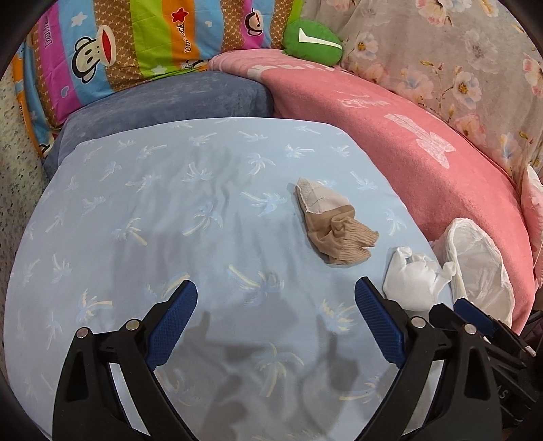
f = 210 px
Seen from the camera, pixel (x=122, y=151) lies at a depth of 28.6 centimetres.
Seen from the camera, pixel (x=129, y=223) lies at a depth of 20.0 centimetres.
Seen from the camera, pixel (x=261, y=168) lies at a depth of 29.0 centimetres.
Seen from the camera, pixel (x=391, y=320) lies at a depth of 7.1 centimetres.
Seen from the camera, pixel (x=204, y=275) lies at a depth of 18.1 centimetres.
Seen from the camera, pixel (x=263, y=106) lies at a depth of 65.0 centimetres.
